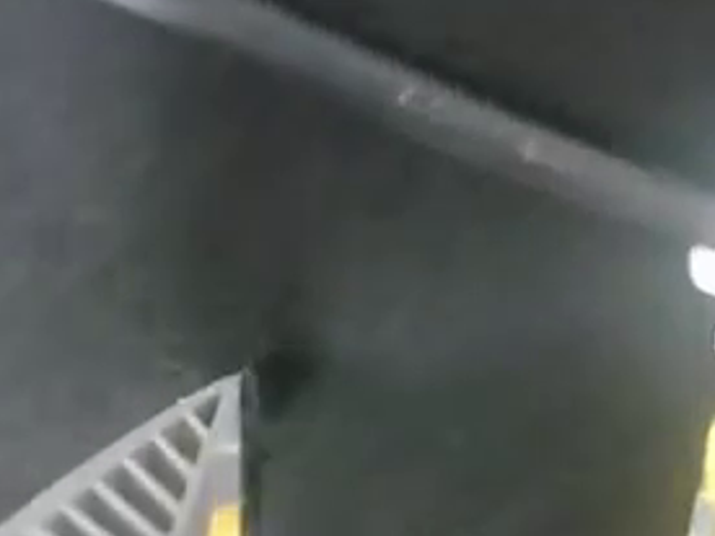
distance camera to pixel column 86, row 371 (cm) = 13
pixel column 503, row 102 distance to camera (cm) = 11
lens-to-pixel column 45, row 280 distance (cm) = 12
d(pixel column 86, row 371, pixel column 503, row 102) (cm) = 5
